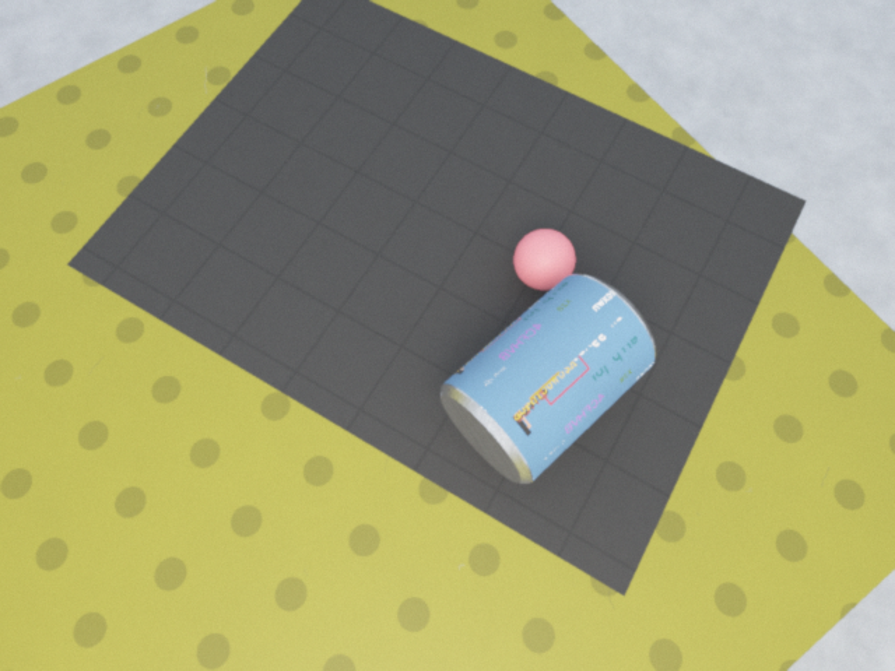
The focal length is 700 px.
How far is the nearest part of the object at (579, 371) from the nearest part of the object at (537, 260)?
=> approx. 0.8 centimeters
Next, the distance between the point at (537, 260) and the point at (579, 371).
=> approx. 9.3 centimeters
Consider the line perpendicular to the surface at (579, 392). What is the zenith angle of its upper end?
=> approx. 37 deg
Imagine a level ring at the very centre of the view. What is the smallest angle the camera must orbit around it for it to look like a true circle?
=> approx. 22 deg
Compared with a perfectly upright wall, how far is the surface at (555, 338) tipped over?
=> approx. 79 deg
